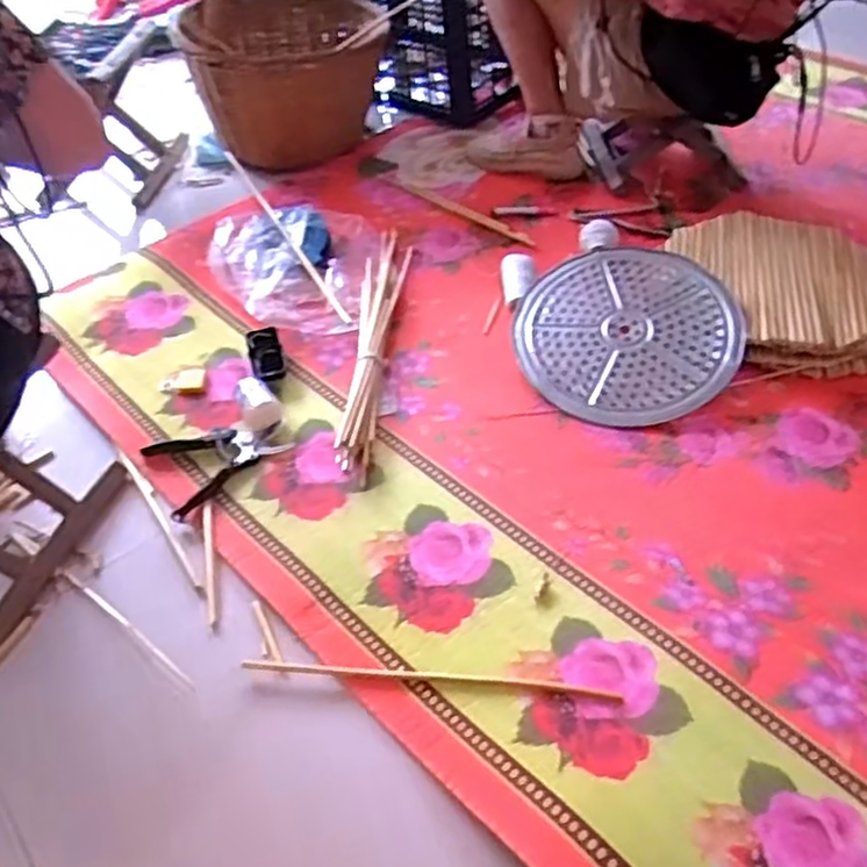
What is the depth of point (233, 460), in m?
1.088
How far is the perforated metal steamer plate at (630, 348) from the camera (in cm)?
117.8
